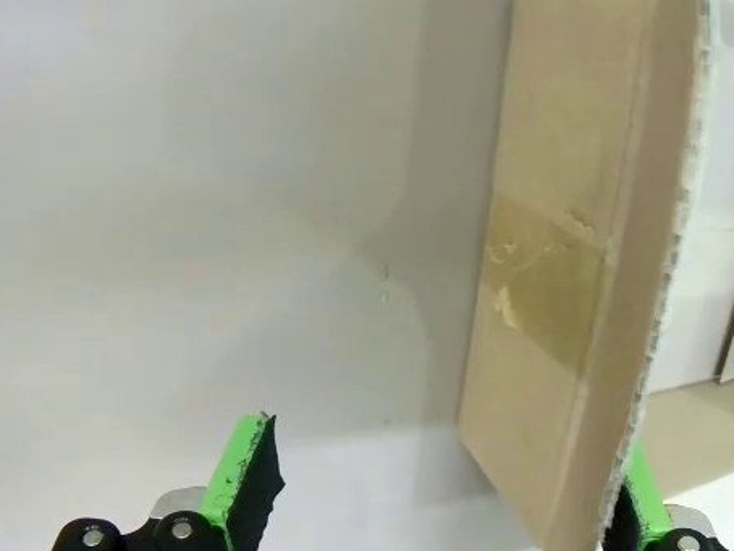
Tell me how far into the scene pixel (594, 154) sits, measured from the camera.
It's roughly 20.1 cm from the lens.
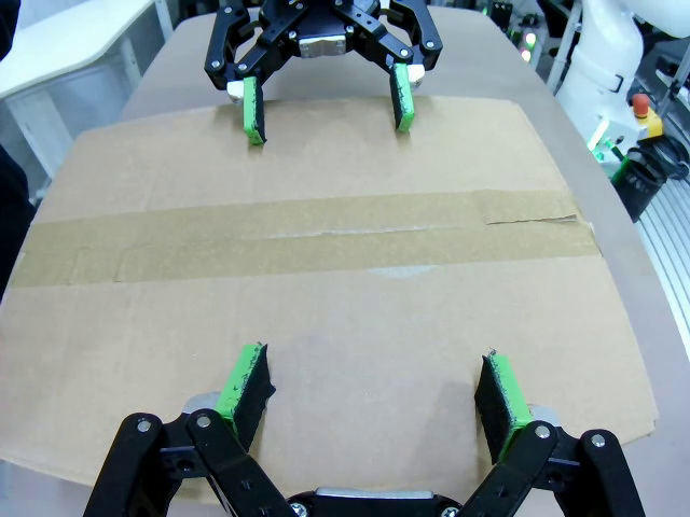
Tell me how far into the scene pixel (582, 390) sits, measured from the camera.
It's roughly 14.3 cm from the lens.
